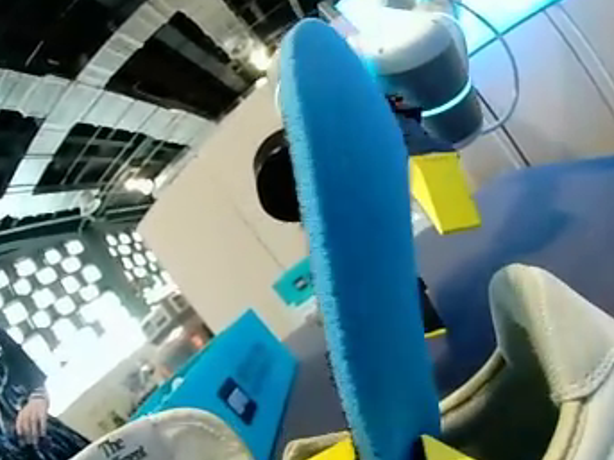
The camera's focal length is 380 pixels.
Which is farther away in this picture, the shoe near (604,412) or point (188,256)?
Point (188,256)
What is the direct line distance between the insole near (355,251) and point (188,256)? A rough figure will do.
~2.7m
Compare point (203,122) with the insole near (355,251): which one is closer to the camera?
The insole near (355,251)
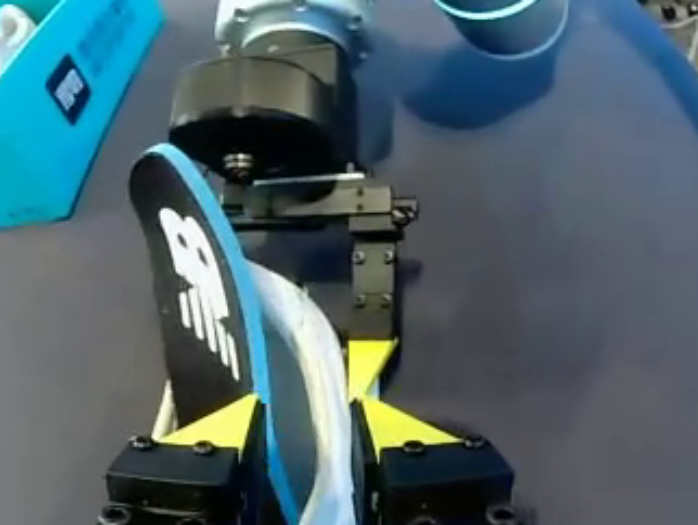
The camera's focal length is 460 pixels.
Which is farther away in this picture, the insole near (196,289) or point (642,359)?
Point (642,359)
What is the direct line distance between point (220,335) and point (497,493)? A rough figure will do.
~0.1m
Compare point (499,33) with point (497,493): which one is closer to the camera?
Point (497,493)
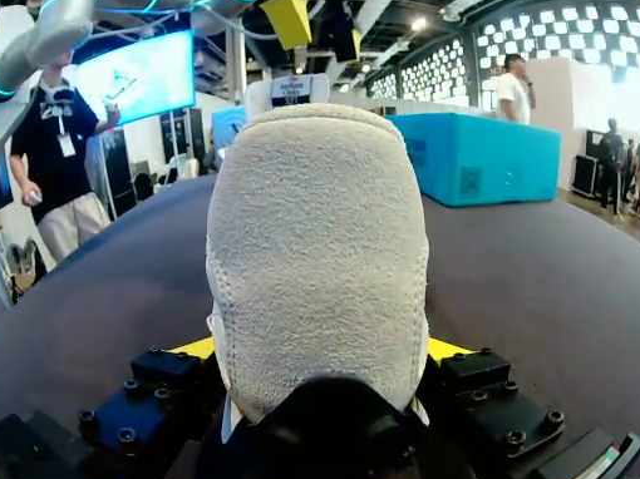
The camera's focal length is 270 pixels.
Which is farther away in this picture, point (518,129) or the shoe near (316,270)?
Point (518,129)
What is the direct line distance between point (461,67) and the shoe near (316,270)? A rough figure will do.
~7.0m
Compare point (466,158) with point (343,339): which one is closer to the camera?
Point (343,339)
